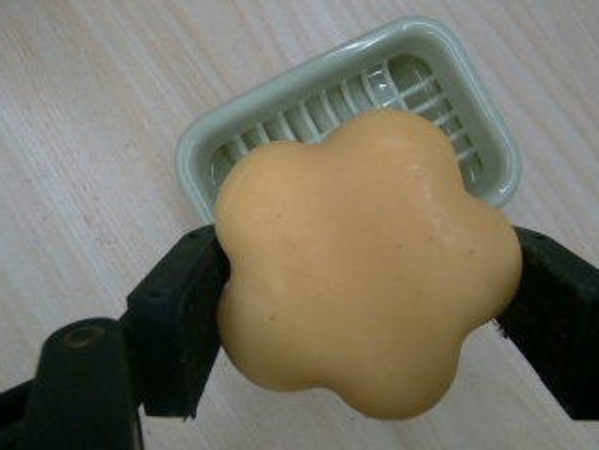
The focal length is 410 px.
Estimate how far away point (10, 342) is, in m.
0.168
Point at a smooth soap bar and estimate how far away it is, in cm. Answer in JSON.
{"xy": [373, 255], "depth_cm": 7.4}
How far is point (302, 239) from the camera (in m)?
0.075
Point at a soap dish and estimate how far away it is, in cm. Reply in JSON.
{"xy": [401, 70], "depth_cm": 17.5}
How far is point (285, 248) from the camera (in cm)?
7.5
